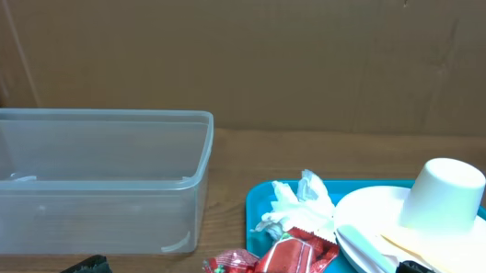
- fingertip-to-cup distance: 29.1 cm.
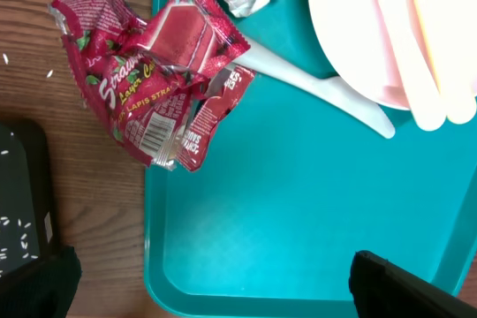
- fingertip-to-red wrapper at column 192, row 36 distance: 14.0 cm.
